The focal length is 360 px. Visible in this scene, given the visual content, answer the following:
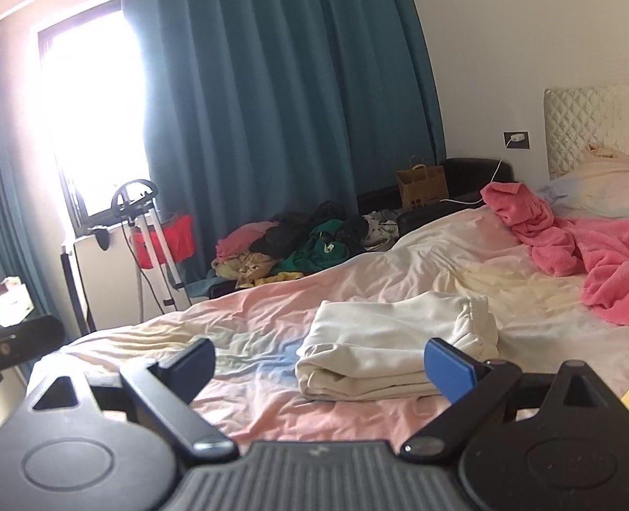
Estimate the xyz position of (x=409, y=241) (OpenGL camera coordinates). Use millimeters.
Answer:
(299, 45, -1118)

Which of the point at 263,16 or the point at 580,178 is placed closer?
the point at 580,178

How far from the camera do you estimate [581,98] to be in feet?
3.394

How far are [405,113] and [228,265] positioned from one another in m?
1.410

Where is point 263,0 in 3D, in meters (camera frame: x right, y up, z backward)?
(-0.296, 1.454, -1.675)

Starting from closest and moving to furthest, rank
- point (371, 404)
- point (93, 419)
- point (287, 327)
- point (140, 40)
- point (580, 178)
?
point (93, 419) → point (371, 404) → point (287, 327) → point (580, 178) → point (140, 40)

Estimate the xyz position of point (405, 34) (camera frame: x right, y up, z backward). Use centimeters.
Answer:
(57.8, 142.0, -195.4)

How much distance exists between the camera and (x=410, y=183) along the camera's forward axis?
1.896 metres

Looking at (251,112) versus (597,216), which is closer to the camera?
(597,216)

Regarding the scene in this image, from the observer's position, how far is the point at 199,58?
1714 millimetres

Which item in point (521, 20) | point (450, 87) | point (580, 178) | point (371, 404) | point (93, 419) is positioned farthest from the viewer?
point (450, 87)

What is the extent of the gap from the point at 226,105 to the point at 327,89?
0.578 m

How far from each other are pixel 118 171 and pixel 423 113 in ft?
6.418

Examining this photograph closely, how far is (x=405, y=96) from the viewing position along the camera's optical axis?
2072 mm

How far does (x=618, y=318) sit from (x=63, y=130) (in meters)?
2.664

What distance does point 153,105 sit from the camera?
172.9cm

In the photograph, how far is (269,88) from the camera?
1.853m

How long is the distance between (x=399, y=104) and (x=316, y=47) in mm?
624

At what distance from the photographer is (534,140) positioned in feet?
4.738

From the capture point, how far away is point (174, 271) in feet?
5.479

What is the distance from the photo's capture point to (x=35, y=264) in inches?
71.59

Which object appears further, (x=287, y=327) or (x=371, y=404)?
(x=287, y=327)

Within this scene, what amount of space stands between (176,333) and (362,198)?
1.505m
